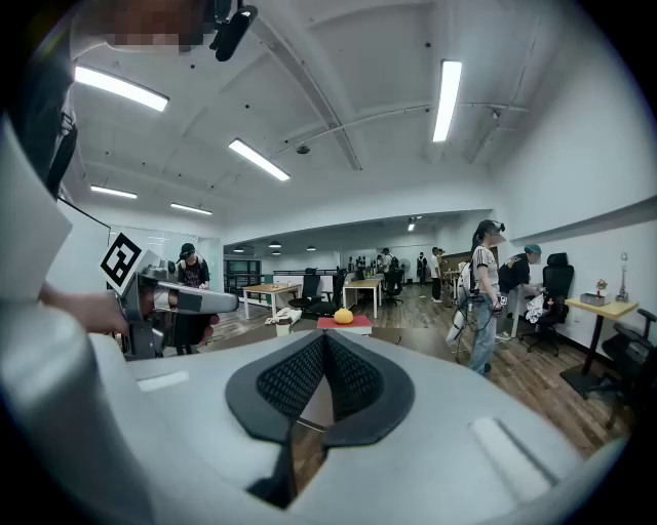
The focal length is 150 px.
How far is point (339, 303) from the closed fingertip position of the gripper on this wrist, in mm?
2712

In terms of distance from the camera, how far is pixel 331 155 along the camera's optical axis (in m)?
2.936

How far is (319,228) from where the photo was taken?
371.5 cm

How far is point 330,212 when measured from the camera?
3.551 meters

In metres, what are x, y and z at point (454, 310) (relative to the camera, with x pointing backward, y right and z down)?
(-2.893, 2.910, 1.260)

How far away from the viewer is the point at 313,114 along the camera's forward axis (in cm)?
189.7

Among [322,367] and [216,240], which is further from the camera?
[216,240]

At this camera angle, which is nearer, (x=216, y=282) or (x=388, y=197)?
(x=388, y=197)

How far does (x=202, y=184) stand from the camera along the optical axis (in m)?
3.247

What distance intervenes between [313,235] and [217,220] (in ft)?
12.023

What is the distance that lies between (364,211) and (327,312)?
219.7 centimetres

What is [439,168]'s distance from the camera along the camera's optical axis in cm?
257.5

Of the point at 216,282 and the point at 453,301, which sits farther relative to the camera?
the point at 216,282

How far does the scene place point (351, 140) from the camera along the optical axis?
8.122ft

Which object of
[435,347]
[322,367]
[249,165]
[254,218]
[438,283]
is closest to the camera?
[322,367]

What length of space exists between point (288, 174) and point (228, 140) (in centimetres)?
134.4

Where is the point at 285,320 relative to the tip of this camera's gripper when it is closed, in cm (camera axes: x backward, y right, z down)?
(-59.5, -20.0, 26.0)

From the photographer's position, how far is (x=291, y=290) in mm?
3509

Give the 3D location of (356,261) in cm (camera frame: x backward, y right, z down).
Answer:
(-546.1, 100.4, 21.5)

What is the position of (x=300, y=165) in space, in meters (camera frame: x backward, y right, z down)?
(-3.227, -0.652, -2.082)

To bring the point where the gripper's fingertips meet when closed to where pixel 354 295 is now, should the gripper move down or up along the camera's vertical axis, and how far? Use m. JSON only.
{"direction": "down", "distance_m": 1.037}

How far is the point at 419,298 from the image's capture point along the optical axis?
433.7 cm

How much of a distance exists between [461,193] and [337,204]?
8.800 ft

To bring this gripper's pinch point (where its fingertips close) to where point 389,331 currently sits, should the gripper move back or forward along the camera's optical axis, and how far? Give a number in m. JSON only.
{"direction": "forward", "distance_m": 0.793}

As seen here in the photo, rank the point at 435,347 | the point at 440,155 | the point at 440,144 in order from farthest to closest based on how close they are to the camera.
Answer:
1. the point at 440,155
2. the point at 440,144
3. the point at 435,347

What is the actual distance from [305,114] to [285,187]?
2.237m

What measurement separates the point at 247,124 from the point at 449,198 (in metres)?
3.900
